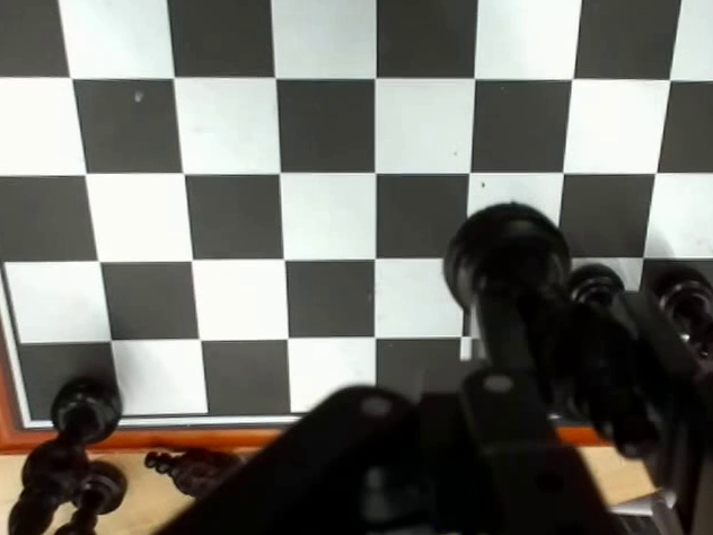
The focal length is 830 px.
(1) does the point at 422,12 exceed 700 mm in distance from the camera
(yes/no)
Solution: No
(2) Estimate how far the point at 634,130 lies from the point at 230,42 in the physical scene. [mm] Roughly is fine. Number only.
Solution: 166
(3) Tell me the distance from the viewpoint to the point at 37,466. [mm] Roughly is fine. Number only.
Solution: 346
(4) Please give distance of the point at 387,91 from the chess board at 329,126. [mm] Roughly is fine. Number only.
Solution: 27
